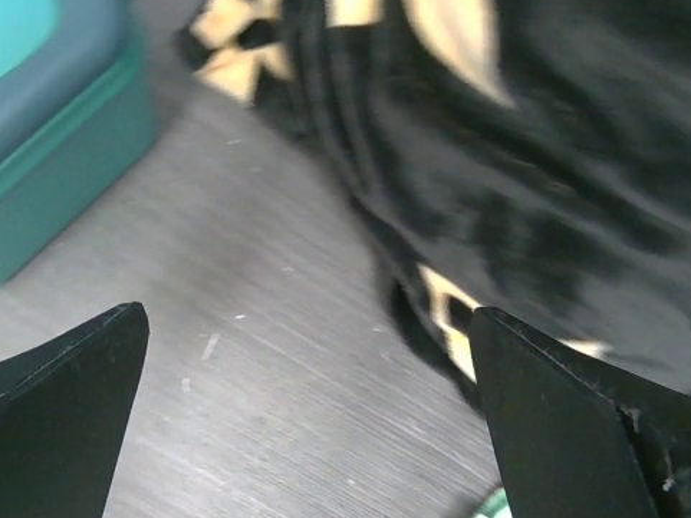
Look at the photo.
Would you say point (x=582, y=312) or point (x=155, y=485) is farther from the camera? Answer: Point (x=155, y=485).
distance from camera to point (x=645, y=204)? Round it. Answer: It's roughly 21 centimeters from the lens.
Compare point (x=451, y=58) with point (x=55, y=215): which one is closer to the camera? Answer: Going with point (x=451, y=58).
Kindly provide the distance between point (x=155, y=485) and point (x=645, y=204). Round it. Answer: I get 29 centimeters.
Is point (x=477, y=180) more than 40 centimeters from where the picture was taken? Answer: Nope.
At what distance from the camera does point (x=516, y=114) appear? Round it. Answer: Looks like 23 centimeters.
